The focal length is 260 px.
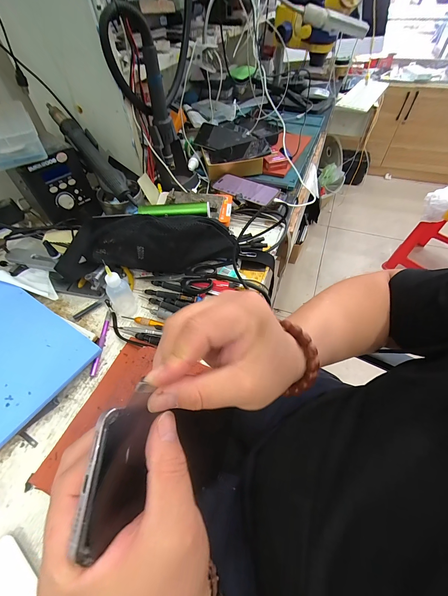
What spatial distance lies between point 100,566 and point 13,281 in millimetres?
492

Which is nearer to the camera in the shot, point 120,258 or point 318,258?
point 120,258

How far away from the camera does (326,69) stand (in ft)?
4.394

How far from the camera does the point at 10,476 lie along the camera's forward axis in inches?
11.96

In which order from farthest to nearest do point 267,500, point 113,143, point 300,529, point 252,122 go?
point 252,122, point 113,143, point 267,500, point 300,529

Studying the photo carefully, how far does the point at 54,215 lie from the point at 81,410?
425 mm

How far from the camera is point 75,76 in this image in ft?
1.694

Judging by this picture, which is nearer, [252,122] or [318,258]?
[252,122]

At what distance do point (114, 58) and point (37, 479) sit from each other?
67.4 centimetres

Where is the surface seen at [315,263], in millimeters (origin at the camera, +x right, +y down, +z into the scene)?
(574, -219, 1614)

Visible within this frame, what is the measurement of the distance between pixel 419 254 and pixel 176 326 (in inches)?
78.49

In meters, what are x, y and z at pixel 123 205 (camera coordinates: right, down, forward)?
(-0.219, -0.203, 0.560)

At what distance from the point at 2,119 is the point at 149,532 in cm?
80.5

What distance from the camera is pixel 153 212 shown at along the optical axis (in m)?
0.526

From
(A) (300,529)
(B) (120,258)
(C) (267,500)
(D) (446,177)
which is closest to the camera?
(A) (300,529)

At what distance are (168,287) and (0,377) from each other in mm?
269

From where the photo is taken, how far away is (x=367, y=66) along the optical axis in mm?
1699

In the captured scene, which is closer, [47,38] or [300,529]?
[300,529]

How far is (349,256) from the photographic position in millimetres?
1679

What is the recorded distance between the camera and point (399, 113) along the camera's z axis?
6.062 ft

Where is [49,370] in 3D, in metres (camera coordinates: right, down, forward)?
(-0.245, 0.102, 0.361)

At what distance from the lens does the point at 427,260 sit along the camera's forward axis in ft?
5.518

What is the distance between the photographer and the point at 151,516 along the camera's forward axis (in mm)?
141
